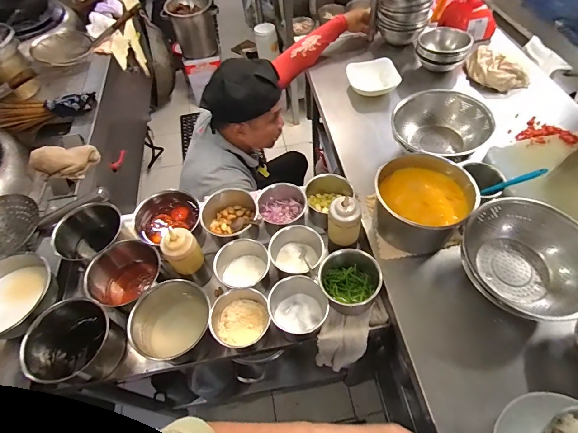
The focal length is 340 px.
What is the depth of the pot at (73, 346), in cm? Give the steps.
Edges: (20, 343), (127, 343)
True size ≈ 21.4 cm
Apparent size = 127 - 20 = 107 px
Distance = focal length · true size / apparent size = 340 · 21.4 / 107 = 68.0 cm
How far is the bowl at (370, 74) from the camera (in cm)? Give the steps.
Edges: (346, 76), (401, 76)
True size ≈ 17.3 cm
Apparent size = 401 - 346 = 55 px
Distance = focal length · true size / apparent size = 340 · 17.3 / 55 = 106.9 cm
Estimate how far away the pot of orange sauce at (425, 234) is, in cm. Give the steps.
Edges: (375, 202), (479, 202)
True size ≈ 22.7 cm
Apparent size = 479 - 375 = 104 px
Distance = focal length · true size / apparent size = 340 · 22.7 / 104 = 74.2 cm
